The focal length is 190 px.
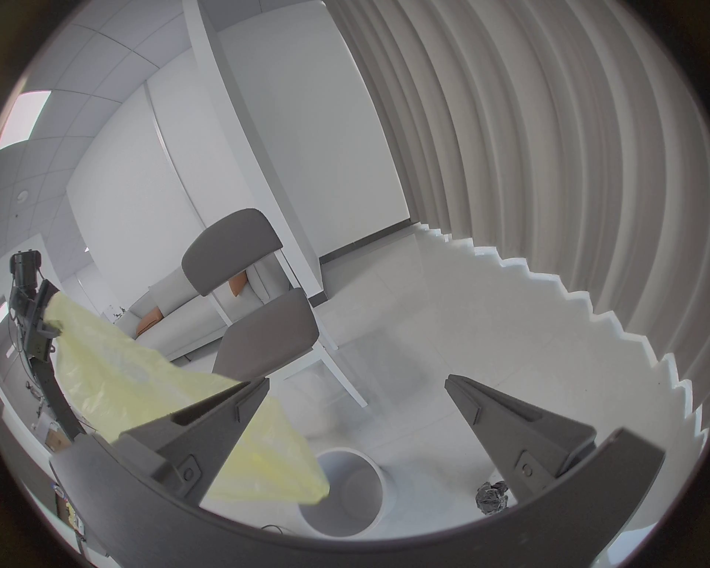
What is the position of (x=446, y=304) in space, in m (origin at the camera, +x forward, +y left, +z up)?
(0.972, -0.497, -0.107)

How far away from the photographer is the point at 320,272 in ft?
5.55

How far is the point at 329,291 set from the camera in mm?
1560

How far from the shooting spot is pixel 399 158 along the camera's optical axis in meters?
1.68

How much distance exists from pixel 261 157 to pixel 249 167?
279 millimetres

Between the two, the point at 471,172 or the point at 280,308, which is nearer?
the point at 280,308

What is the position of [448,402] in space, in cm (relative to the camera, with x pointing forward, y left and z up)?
(58.2, -33.6, -42.3)

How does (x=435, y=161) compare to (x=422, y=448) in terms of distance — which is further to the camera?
(x=435, y=161)

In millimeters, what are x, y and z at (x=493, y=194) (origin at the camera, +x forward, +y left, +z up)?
(896, -807, 527)

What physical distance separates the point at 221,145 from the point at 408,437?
236.8cm

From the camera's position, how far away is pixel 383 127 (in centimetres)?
156.3

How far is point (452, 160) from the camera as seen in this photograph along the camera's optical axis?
105.9cm

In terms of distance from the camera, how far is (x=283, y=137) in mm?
1436

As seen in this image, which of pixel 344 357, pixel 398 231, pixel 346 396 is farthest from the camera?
pixel 398 231

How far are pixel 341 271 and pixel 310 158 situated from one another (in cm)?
112.9

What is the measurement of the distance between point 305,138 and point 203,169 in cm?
100.7

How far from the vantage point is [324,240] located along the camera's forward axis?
197.8 cm

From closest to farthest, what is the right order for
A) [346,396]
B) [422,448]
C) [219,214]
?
[422,448], [346,396], [219,214]

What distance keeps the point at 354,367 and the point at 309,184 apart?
1650mm

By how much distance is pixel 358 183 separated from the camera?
70.67 inches

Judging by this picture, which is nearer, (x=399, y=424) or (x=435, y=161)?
(x=399, y=424)

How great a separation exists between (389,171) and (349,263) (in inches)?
41.60

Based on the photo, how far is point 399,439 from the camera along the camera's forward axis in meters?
0.54
